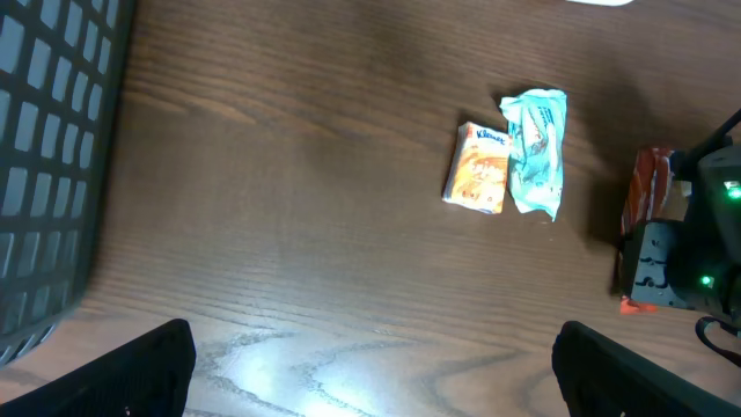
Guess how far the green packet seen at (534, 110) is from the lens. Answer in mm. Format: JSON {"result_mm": 336}
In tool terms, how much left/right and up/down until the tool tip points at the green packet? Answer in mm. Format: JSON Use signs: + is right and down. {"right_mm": 145, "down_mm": -3}
